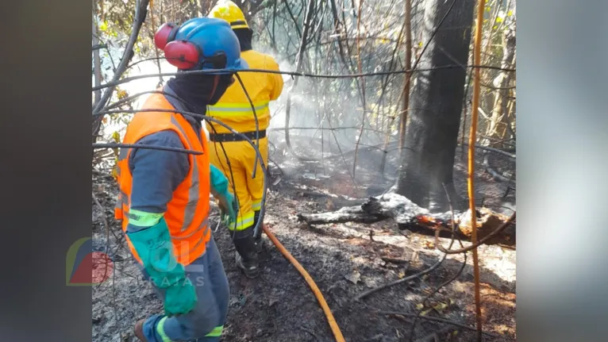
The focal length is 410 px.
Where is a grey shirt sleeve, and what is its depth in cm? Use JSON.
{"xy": [156, 173], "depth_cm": 170.5}
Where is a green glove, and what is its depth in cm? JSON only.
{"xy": [164, 267], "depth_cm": 179.9}
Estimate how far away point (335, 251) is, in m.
2.136
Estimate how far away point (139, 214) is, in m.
1.708
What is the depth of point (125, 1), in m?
2.207
